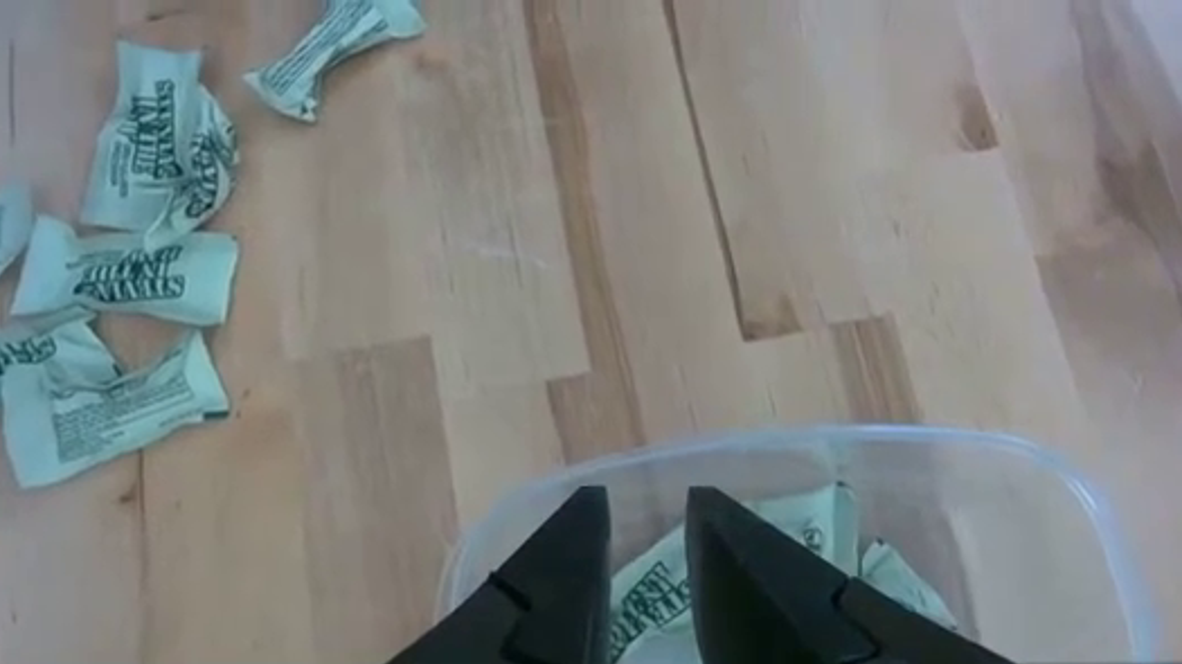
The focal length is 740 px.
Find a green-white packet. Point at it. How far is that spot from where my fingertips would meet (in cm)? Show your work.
Where the fingertips would meet: pixel (662, 526), depth ≈ 10.9 cm
Green-white packet: pixel (113, 277), depth ≈ 21.4 cm
Ahead = object depth - fingertip depth = 21.4 - 10.9 = 10.5 cm
Right of the fingertips ≈ -15.1 cm
Down from the fingertips ≈ -5.5 cm
Distance = √(ahead² + right² + down²) = √(10.5² + (-15.1)² + (-5.5)²) = 19.2 cm
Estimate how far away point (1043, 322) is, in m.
0.20
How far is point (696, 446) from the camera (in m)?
0.20
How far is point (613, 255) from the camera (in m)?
0.21
